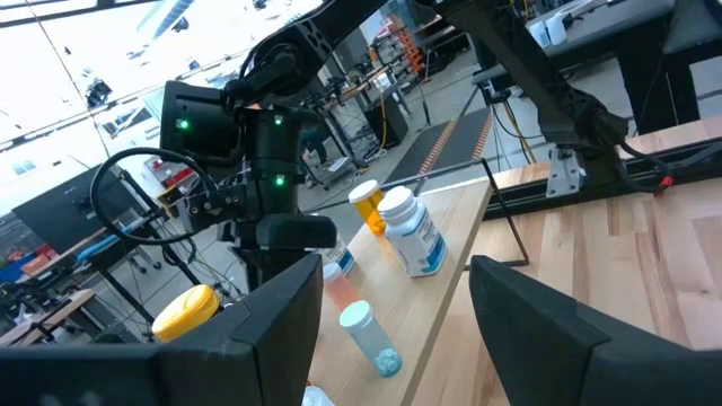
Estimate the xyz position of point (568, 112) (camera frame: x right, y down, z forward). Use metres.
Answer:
(0.279, -0.129, 0.497)

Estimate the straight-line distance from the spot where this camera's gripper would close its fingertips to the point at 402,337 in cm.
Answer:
23.0

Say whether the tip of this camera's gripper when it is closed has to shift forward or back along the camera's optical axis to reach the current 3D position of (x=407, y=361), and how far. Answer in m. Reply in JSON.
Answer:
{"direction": "forward", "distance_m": 0.183}

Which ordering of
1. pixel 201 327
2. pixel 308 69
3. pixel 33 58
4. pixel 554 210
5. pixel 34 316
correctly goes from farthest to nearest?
1. pixel 33 58
2. pixel 34 316
3. pixel 554 210
4. pixel 308 69
5. pixel 201 327

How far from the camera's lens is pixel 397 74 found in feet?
15.589

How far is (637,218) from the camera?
49.0cm

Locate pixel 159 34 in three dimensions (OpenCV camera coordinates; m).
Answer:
(-2.533, -2.130, 4.478)

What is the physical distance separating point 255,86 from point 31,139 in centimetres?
479.9

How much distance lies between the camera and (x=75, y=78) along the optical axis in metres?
4.160

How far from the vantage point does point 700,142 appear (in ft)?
1.708

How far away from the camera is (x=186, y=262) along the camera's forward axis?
3.320 m

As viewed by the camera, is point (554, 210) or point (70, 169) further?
point (70, 169)

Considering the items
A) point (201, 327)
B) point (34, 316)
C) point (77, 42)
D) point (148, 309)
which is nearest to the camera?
point (201, 327)

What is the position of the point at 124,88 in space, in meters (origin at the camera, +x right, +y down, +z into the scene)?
(-2.922, -1.438, 4.412)

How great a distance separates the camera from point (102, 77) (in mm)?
4303

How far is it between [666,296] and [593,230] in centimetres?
14.5

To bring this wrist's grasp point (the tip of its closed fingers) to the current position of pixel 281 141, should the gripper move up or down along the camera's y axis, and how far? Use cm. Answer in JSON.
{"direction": "up", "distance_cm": 8.3}

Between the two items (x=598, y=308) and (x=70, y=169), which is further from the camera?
(x=70, y=169)

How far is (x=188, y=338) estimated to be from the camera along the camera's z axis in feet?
0.197

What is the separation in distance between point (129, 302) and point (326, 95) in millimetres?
2886

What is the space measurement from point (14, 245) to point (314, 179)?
107.97 inches

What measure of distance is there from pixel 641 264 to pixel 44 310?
10.823 ft

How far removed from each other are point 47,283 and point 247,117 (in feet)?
10.755

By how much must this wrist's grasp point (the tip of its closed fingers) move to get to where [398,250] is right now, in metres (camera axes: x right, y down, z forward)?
(0.024, 0.025, 0.256)

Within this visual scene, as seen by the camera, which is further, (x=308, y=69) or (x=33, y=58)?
(x=33, y=58)

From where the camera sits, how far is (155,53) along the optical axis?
4.505 meters

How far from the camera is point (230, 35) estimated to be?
15.770 ft
